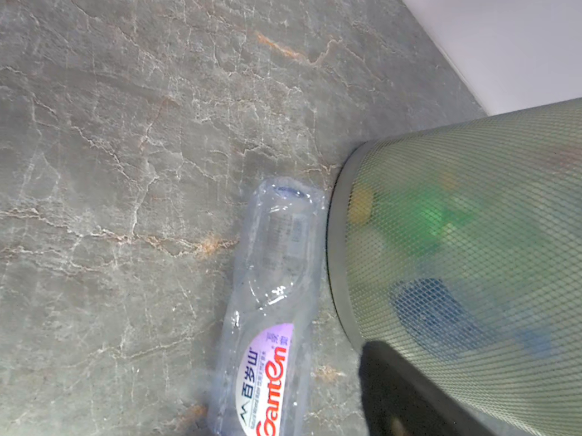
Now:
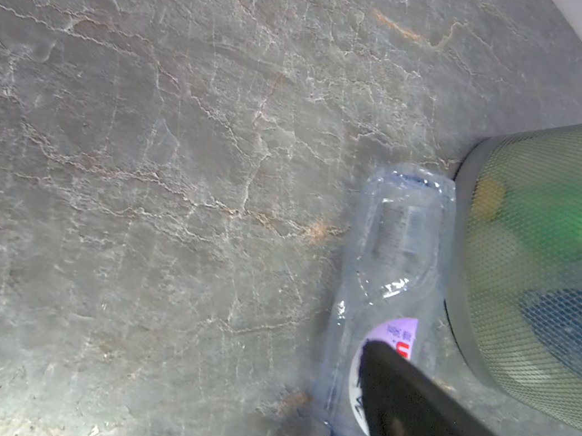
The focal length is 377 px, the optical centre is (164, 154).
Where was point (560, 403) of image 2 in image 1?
hidden
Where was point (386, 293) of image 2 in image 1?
[274, 298]
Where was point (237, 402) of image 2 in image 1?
[134, 426]
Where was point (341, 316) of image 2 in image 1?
[235, 324]
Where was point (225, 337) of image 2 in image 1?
[118, 364]
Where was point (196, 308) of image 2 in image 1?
[86, 340]
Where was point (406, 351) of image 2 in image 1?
[285, 355]
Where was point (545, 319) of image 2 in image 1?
[406, 305]
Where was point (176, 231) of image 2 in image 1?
[61, 265]
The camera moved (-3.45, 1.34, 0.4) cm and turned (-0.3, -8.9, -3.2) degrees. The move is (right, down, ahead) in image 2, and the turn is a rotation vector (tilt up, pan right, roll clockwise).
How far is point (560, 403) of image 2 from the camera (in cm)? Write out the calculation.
Same point in image 1: hidden, so can't triangulate
Depth ~ 25.3 cm
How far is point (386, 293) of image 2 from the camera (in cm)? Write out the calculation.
Same point in image 1: (274, 298)
Lens distortion: small, but non-square pixels can throw off triangulation
Depth ~ 21.9 cm
